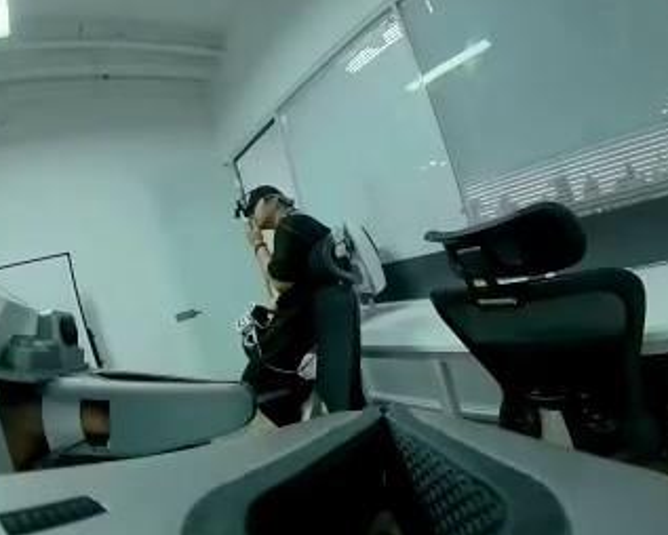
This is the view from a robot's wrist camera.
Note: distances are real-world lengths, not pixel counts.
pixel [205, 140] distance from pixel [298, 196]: 1.6 metres
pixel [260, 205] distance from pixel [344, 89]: 0.9 metres
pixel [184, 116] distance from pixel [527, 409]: 3.8 metres
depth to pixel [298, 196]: 2.4 metres
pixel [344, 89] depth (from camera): 1.8 metres
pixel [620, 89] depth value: 0.8 metres
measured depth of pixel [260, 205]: 1.7 metres
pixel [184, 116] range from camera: 3.1 metres
